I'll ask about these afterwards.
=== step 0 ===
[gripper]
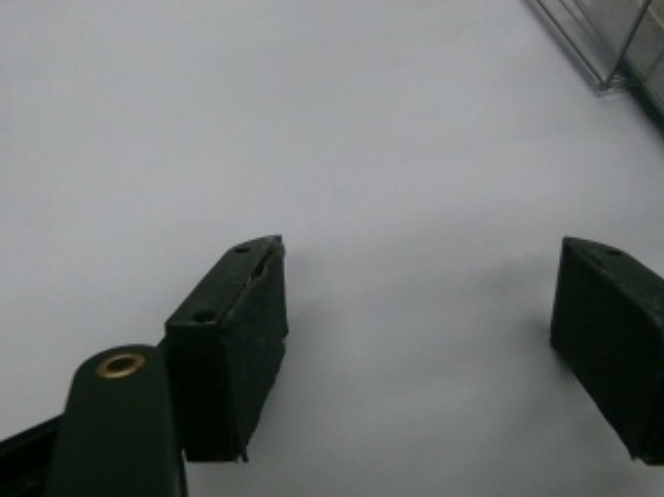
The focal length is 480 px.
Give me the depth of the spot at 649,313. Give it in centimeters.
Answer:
6.3
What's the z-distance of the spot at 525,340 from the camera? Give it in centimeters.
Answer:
10.6
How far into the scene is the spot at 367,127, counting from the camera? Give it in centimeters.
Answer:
14.1
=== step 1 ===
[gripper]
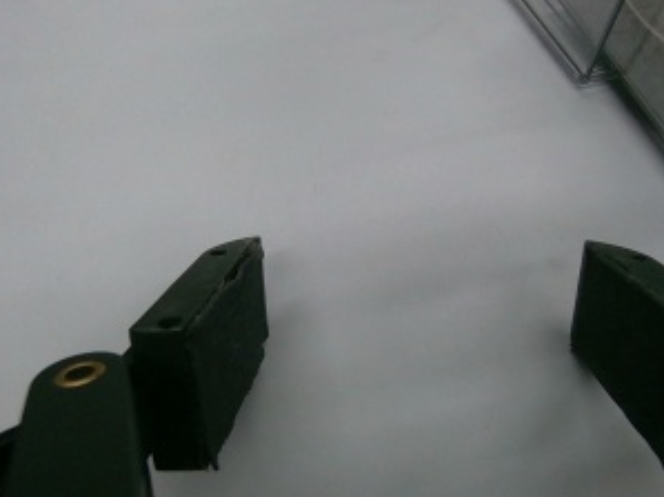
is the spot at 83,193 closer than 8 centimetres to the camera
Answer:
No.
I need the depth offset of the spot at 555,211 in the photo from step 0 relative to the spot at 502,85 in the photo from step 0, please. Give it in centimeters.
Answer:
-2.4
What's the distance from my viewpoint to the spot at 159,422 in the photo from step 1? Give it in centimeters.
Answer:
6.9
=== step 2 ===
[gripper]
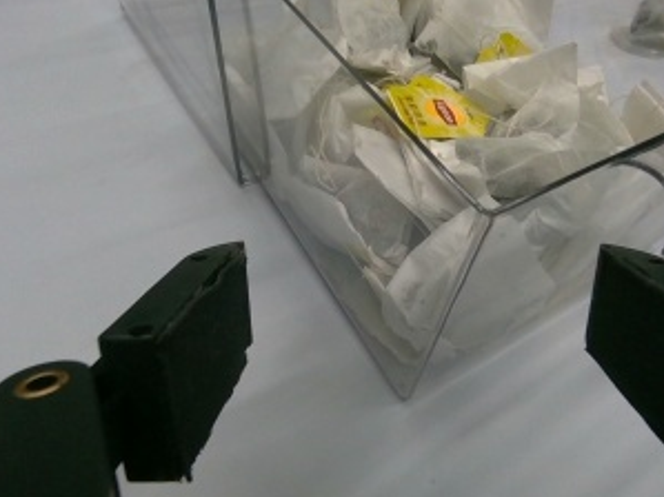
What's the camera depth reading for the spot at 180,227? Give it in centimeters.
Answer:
21.1
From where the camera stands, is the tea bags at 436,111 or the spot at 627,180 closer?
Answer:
spot at 627,180
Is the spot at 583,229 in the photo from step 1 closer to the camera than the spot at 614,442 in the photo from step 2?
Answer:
Yes.
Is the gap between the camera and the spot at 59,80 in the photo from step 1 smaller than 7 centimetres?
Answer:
No.
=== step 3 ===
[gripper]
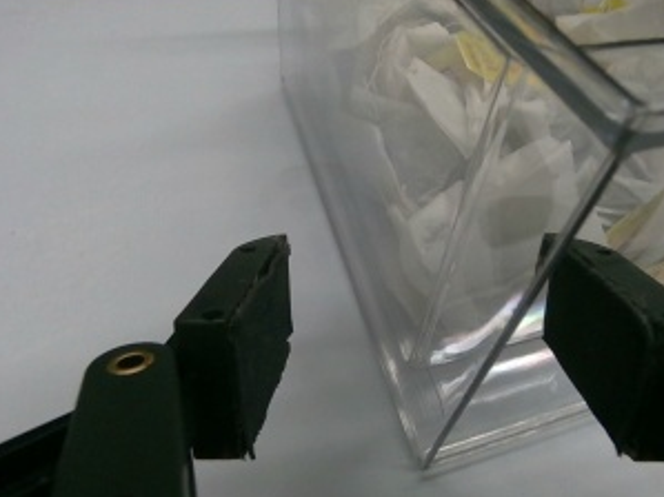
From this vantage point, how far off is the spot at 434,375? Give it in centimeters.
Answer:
14.4
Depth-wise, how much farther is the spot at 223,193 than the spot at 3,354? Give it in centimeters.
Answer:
4.4
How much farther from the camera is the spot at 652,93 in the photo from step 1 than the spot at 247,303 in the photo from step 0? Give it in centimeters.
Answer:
4.6
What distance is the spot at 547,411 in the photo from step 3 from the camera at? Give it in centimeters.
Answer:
14.1
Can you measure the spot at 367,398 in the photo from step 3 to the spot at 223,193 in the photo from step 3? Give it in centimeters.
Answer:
9.8
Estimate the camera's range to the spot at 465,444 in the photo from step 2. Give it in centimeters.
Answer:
15.5
